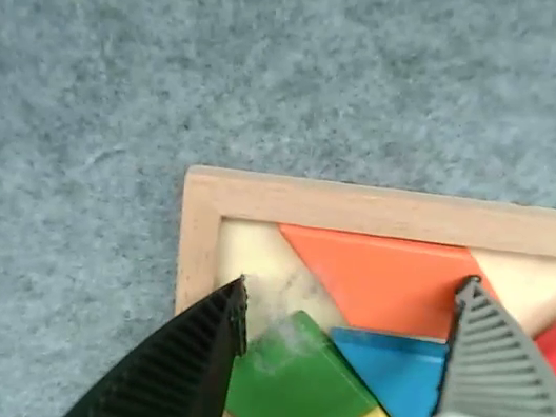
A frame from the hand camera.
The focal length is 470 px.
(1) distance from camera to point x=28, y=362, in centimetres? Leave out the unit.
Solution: 13.9
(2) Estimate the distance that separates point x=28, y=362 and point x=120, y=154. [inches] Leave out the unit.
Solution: 2.9
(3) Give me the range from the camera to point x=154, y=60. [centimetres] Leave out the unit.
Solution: 10.8
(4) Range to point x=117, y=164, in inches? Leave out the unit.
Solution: 4.6
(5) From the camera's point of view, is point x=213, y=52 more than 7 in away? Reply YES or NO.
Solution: NO
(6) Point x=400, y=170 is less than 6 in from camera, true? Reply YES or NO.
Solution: YES
